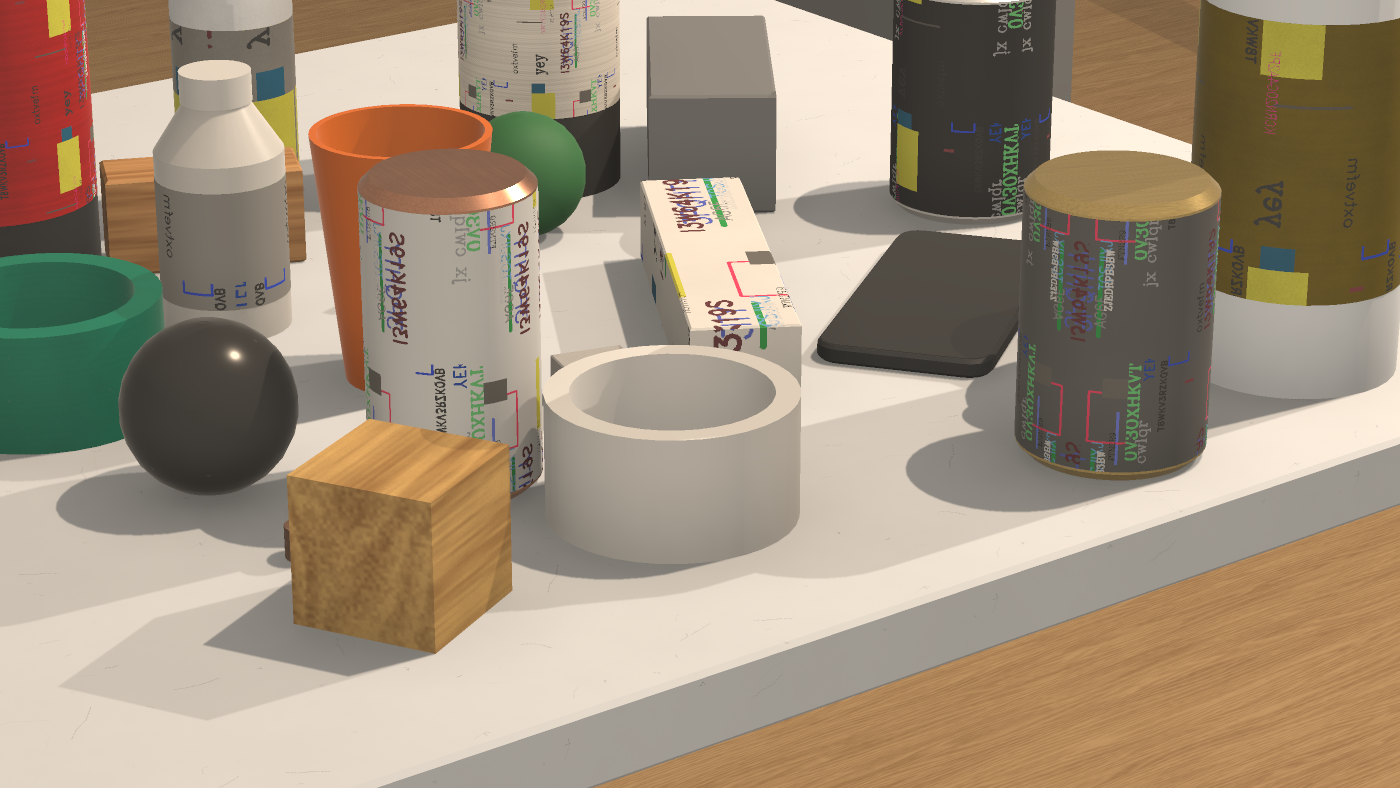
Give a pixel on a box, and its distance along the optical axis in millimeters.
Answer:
(715,271), 1422 millimeters

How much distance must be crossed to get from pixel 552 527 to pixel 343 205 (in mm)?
175

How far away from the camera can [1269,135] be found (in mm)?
1354

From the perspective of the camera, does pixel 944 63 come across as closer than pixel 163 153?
No

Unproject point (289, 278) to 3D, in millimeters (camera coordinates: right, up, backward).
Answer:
(-173, 49, -1462)

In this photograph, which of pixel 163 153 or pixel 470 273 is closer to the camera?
pixel 470 273

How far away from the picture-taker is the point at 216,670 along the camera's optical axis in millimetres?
1163

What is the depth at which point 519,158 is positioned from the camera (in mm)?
1538

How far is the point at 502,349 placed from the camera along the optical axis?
4.156 ft

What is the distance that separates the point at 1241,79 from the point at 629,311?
11.33 inches

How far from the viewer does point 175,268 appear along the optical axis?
4.726ft

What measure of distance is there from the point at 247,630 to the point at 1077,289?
13.10 inches

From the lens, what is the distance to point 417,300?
1254 mm

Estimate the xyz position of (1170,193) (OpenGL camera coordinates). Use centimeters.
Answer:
(17.4, 7.4, -128.5)

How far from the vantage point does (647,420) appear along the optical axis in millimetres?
1312

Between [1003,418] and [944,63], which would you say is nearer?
[1003,418]

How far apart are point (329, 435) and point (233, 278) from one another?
0.115m

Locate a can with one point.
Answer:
(454, 299)

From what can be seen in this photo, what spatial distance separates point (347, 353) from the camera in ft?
4.586
